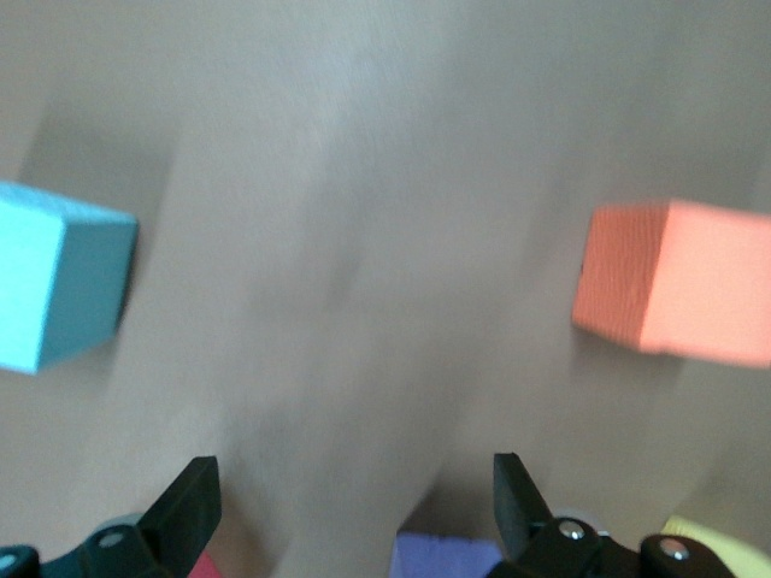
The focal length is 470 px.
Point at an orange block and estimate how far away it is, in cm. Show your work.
Position in the image: (674, 283)
Opposite edges: (669, 353), (688, 203)
Size in the image = sqrt((688 - 669)^2 + (353 - 203)^2) = 151 px
Actual size ≈ 6.2 cm
Depth = focal length * actual size / size in the image = 470 * 6.2 / 151 = 19.3 cm
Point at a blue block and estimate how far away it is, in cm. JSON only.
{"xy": [62, 290], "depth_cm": 18.2}
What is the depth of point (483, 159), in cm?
23.3
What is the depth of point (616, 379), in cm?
25.5
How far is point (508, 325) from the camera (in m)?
0.246
